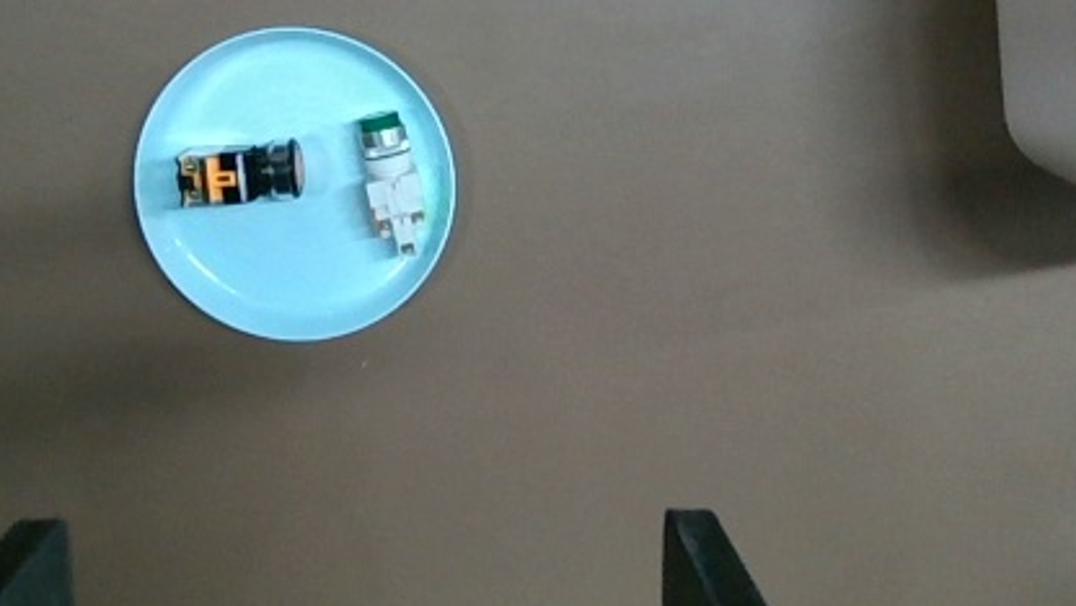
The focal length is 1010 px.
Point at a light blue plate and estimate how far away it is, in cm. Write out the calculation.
Location: (301, 268)
Edge pixels: (135, 185), (453, 185)
Apparent size = 453 - 135 = 318 px
Actual size ≈ 18.5 cm
Distance from the camera = focal length * actual size / apparent size = 1010 * 18.5 / 318 = 58.8 cm
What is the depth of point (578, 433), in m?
0.624
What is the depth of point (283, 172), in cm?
56.9
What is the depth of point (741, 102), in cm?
58.7
